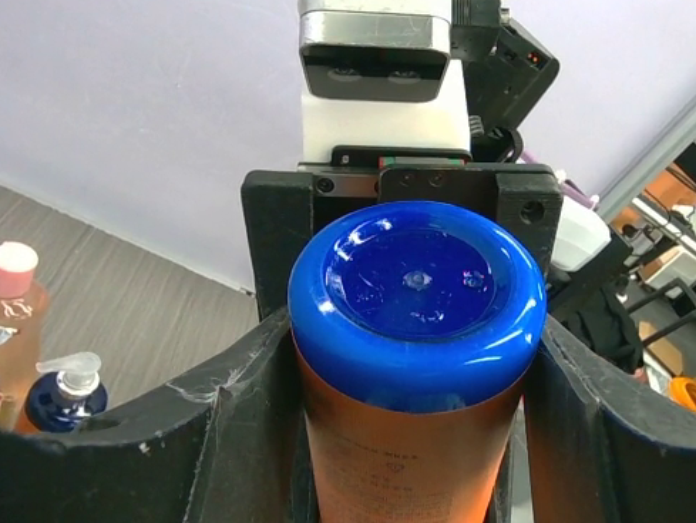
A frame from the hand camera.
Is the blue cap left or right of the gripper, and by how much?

0.3 cm to the right

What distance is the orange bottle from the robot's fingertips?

41.0 cm

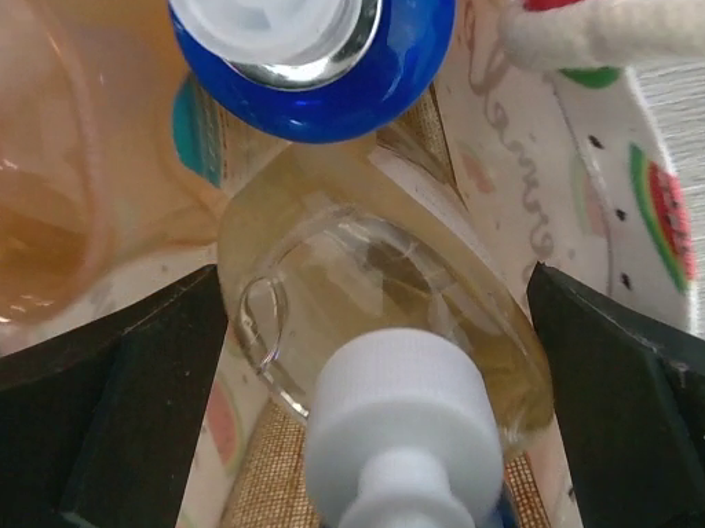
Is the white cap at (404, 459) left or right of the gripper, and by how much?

0.5 cm to the right

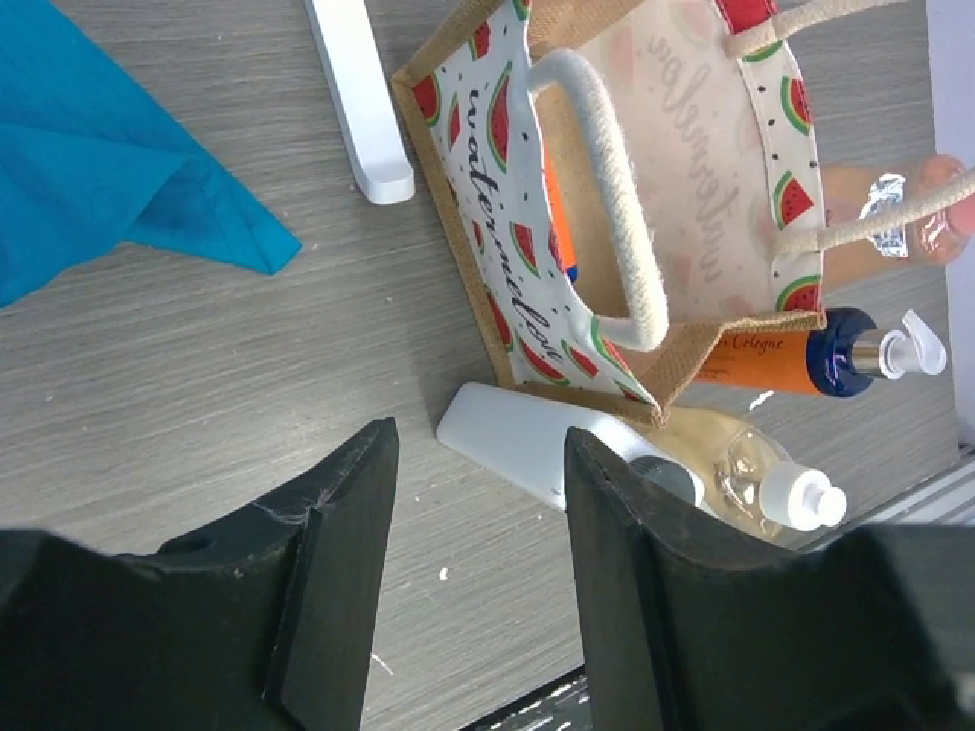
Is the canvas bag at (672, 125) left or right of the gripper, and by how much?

11.5 cm to the right

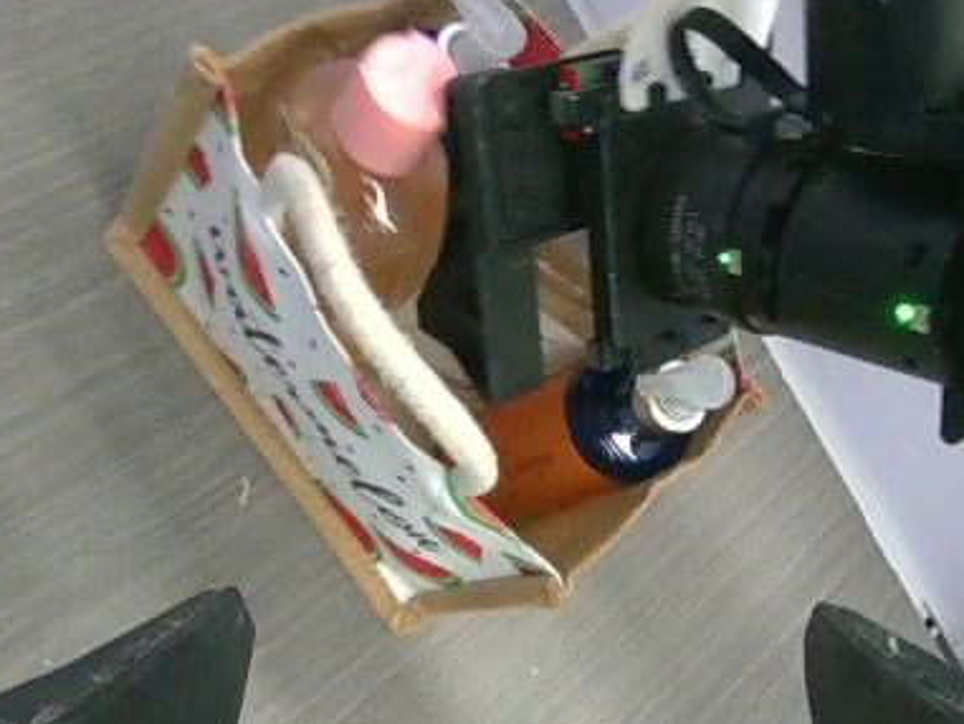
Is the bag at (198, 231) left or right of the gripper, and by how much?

13.3 cm to the left

